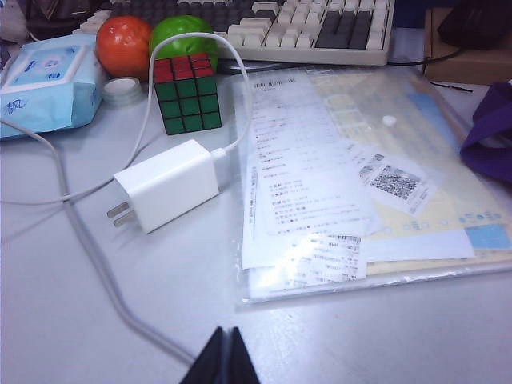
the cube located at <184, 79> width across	57 mm
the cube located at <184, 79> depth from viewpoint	343 mm
